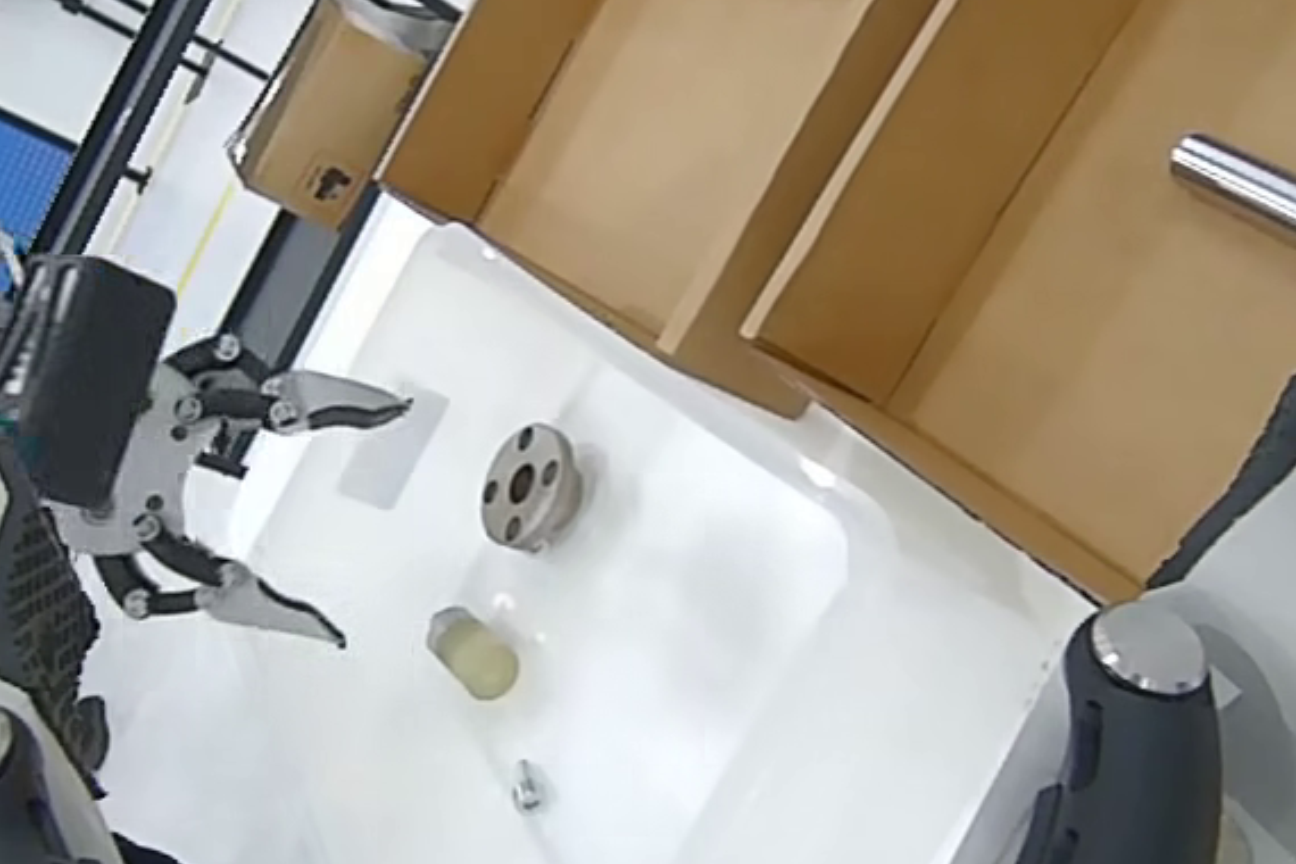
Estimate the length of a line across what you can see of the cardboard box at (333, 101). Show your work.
Real span ≈ 29.2 cm
Opposite edges: (278, 203), (383, 9)
Span in pixels = √((383 - 278)² + (203 - 9)²) = 221 px
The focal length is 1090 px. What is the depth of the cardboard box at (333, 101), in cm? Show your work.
Depth = focal length · real span / span in pixels = 1090 · 29.2 / 221 = 144.0 cm
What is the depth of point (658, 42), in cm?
56.7
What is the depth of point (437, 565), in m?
0.522
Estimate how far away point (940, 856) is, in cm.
29.3
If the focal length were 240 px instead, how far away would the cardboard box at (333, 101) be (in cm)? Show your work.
Depth = focal length · real span / span in pixels = 240 · 29.2 / 221 = 31.7 cm
